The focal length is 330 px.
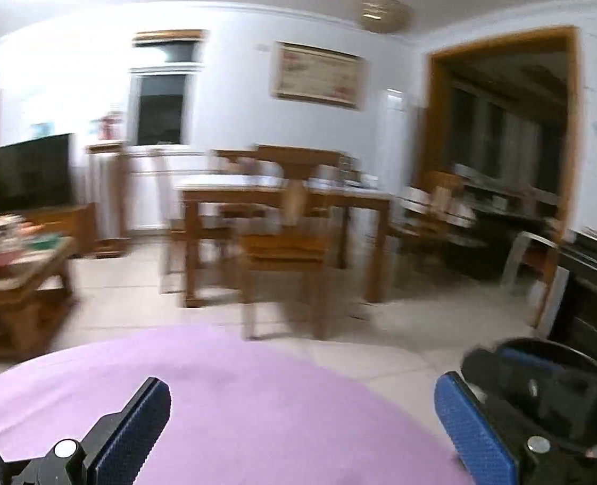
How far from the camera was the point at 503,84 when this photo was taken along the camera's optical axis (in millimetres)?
3568

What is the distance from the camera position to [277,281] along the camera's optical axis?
2662 millimetres

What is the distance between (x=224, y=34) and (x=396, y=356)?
11.800ft

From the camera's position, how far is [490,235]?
9.675 feet

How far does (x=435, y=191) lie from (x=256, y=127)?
79.35 inches

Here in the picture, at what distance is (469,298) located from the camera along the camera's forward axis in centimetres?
264.1

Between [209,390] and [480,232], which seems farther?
[480,232]

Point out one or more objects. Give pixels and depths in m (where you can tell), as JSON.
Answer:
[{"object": "purple cloth", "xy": [231, 464], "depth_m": 0.224}, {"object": "TV", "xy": [30, 172]}, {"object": "dark doorway", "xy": [502, 145], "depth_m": 4.417}]

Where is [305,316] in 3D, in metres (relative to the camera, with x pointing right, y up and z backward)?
(0.046, -0.478, -2.115)

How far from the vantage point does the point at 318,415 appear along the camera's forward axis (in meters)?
0.291

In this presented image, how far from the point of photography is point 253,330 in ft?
6.142

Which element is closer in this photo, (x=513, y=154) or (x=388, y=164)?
(x=388, y=164)

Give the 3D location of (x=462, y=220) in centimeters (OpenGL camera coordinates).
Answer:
(147.3, 23.8, -272.9)

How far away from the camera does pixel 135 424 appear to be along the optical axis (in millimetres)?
75

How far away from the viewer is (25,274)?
129.8 cm

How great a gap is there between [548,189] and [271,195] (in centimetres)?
494.7

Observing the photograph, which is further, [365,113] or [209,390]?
[365,113]

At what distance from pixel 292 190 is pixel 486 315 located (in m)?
1.895
